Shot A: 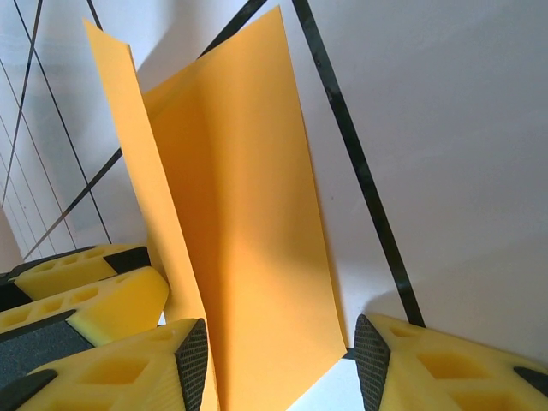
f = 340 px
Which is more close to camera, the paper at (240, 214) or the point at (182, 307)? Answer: the paper at (240, 214)
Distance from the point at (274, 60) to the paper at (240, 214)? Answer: 0.051 m
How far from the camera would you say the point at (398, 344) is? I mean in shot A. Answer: 0.072 m
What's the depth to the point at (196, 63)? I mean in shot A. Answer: 0.110 m
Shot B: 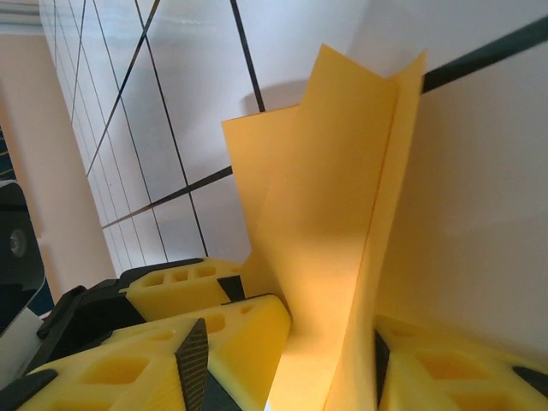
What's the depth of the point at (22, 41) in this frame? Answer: 0.627 m
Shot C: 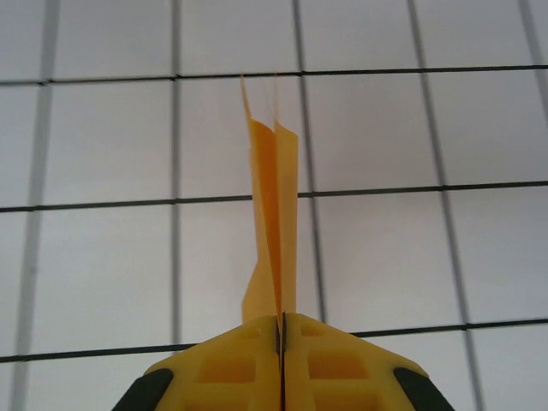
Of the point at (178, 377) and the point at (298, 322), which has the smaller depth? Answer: the point at (178, 377)
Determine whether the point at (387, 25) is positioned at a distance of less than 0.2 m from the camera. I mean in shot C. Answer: no
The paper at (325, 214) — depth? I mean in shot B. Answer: 0.101 m
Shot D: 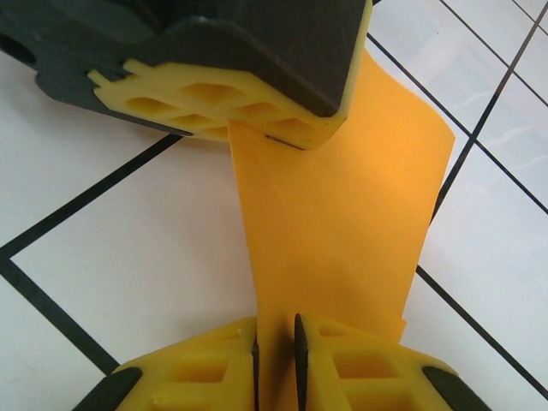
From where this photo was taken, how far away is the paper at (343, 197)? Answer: 0.131 m
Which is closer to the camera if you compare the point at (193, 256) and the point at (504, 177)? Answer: the point at (193, 256)
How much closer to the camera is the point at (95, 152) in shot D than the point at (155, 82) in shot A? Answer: 0.021 m
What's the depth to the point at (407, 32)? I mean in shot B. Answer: 0.076 m
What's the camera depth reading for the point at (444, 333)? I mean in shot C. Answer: 0.233 m
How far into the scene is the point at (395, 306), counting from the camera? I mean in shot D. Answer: 0.130 m
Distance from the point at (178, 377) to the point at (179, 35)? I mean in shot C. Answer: 0.278 m
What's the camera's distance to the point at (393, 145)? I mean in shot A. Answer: 0.073 m
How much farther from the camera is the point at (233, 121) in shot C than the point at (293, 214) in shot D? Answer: 0.142 m
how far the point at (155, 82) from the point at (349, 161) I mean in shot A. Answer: 0.090 m
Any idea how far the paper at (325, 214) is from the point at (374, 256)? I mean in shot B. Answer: 0.018 m
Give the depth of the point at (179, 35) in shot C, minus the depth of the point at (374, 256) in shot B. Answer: 0.176 m
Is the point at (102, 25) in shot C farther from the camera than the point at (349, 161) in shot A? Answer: yes
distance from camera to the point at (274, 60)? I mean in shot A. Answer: 0.088 m
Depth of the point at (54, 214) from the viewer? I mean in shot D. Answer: 0.099 m
